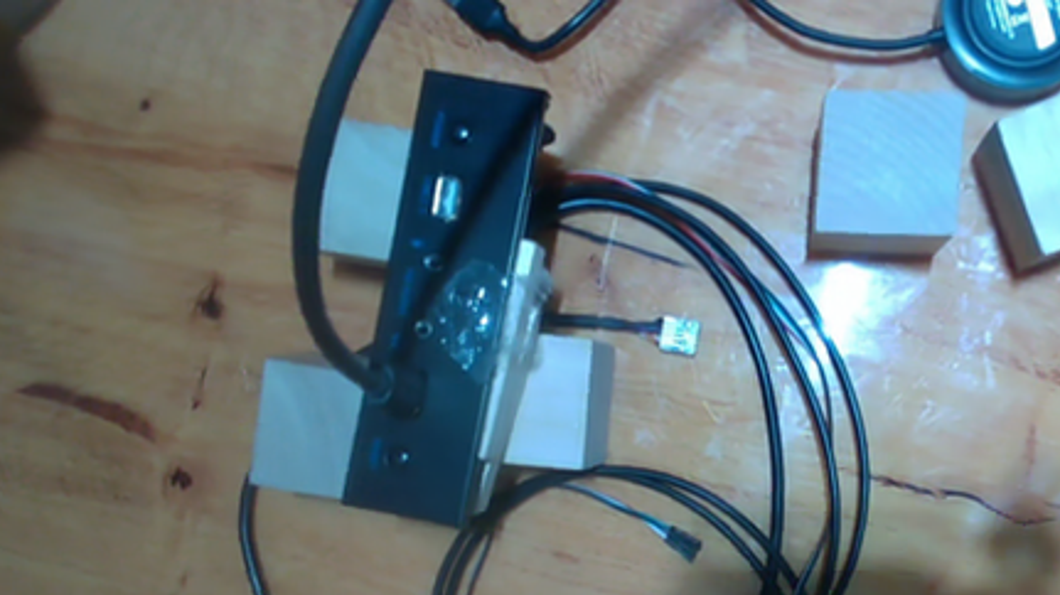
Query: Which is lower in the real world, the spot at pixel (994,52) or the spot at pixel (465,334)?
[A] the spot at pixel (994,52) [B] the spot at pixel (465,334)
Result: [A]
